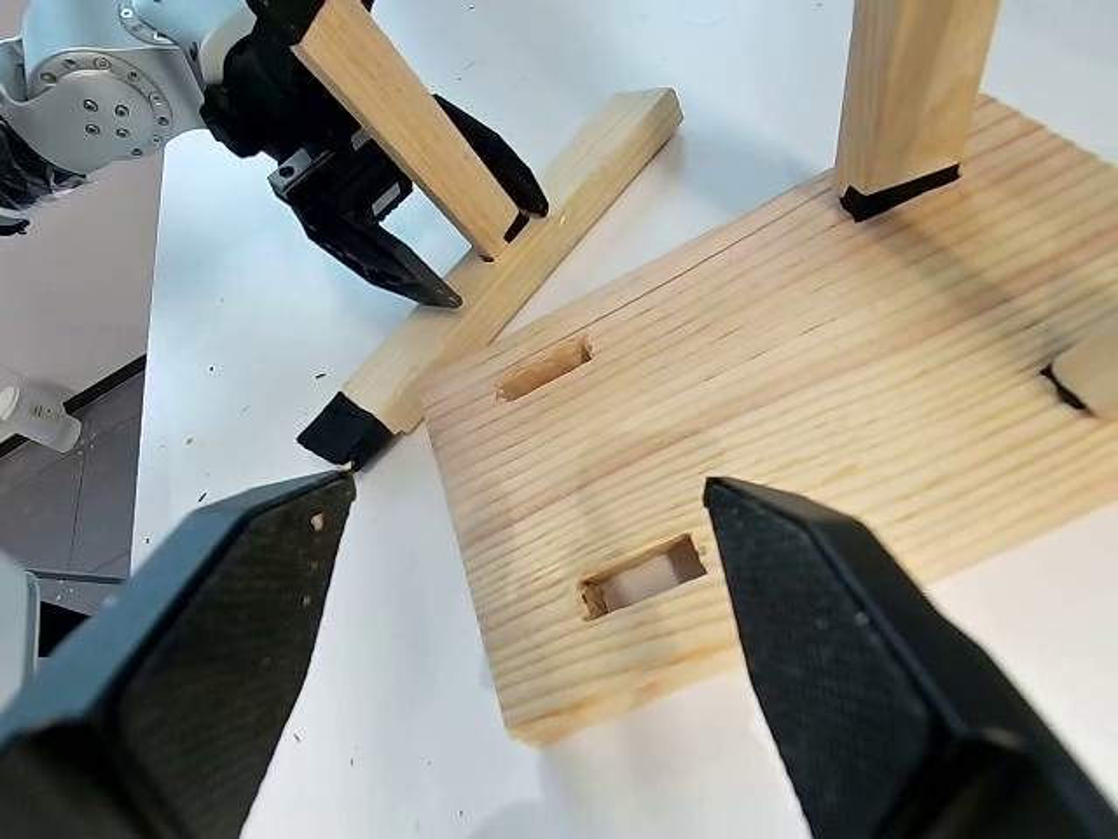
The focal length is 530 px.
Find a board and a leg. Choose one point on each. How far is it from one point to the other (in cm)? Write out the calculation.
Board: at (841, 362), depth: about 15.9 cm
Leg: at (917, 51), depth: about 14.2 cm
Gap across the image: about 8.3 cm
Depth gap = 15.9 - 14.2 = 1.7 cm
Straight-line distance = sqrt(gap across the image^2 + depth gap^2) = sqrt(8.3^2 + 1.7^2) = 8.5 cm
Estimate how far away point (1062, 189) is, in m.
0.16
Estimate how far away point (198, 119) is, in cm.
24.1
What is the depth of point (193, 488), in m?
0.26
